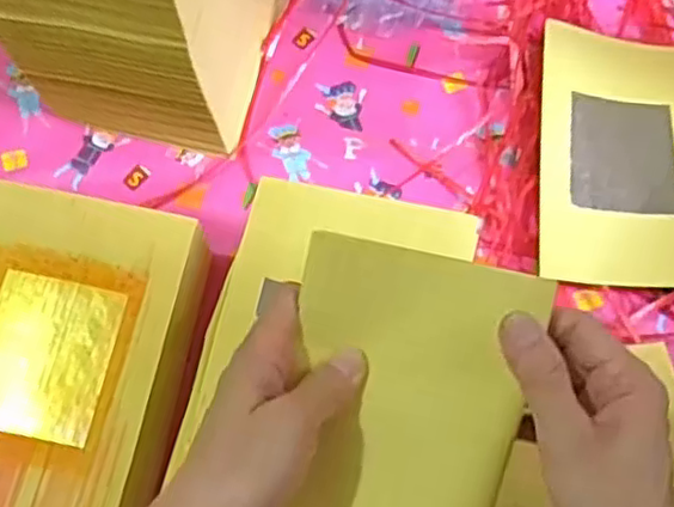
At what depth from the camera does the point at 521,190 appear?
64.2cm

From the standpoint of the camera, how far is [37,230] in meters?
0.535

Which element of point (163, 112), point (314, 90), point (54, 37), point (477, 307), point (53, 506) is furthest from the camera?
point (314, 90)

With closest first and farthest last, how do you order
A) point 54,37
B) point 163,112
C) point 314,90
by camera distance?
point 54,37, point 163,112, point 314,90

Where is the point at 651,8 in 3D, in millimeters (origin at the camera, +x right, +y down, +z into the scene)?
(289, -225, 722)

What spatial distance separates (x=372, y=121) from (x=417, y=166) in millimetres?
60

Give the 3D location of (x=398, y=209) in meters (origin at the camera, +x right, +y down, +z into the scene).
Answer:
(0.042, -0.030, 0.526)

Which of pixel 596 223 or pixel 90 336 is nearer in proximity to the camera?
pixel 90 336

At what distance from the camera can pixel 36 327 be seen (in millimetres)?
521

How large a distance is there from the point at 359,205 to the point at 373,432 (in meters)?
0.206

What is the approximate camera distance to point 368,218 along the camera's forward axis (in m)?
0.527

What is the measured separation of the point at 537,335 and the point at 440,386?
52 mm

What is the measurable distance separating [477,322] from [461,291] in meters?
0.016

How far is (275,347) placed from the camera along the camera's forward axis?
1.119 ft

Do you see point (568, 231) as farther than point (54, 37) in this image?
Yes

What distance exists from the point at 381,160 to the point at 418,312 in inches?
13.16

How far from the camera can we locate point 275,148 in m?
0.672

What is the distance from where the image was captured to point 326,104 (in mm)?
688

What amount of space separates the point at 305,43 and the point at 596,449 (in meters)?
0.494

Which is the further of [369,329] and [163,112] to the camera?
[163,112]

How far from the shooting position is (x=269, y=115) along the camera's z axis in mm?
681

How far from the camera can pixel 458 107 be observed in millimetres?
688

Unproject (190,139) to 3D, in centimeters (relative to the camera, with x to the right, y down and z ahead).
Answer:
(-12.4, -9.7, 64.8)
